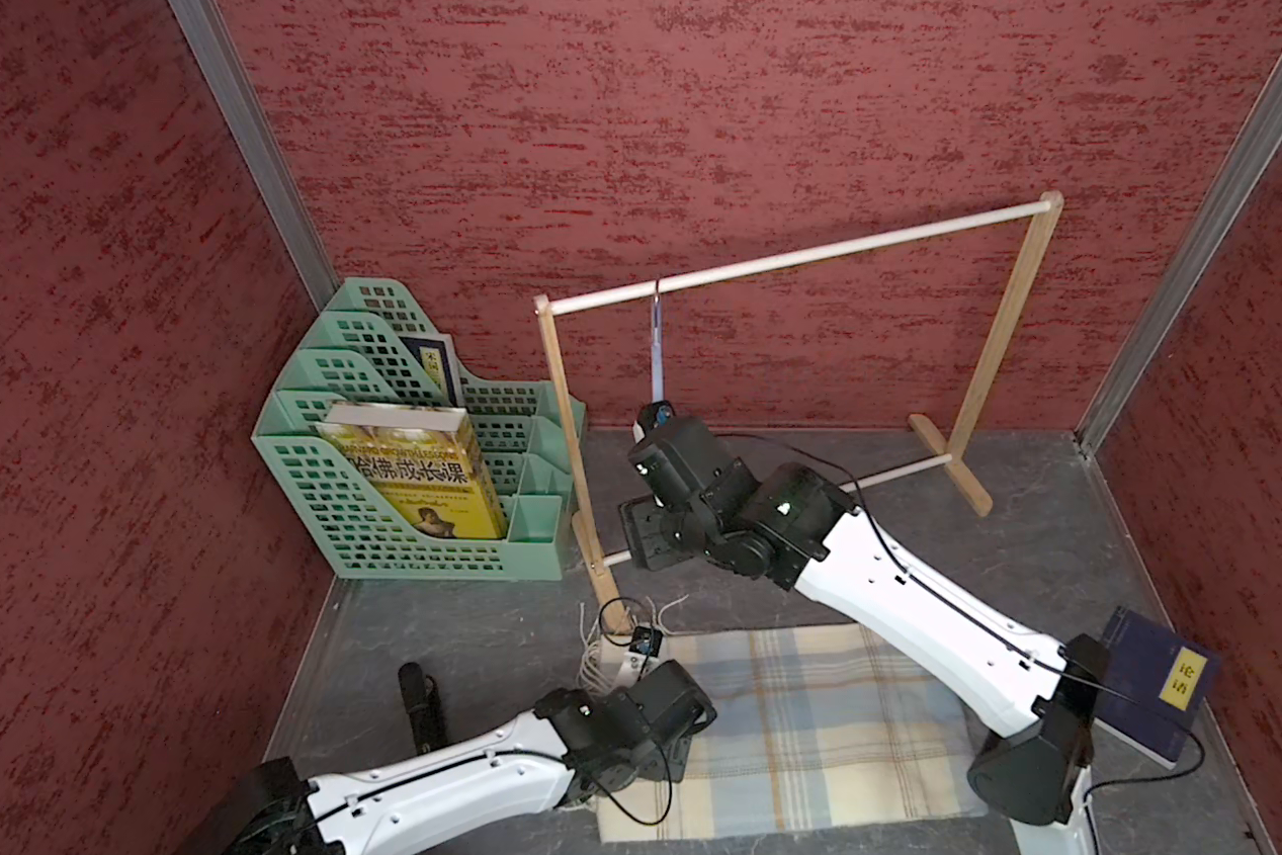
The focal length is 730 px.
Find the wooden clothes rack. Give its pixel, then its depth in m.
(959, 461), 1.179 m
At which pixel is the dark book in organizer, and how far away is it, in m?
(435, 354), 1.104 m
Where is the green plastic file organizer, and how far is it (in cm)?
(393, 460), 89.6 cm
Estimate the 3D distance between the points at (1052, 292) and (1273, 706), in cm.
60.4
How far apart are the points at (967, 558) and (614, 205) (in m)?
0.701
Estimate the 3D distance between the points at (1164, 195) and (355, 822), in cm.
112.0
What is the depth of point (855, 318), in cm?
109.1
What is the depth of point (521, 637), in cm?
99.1
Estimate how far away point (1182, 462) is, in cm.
104.5
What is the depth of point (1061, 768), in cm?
53.5
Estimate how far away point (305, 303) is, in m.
1.025
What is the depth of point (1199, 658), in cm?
96.3
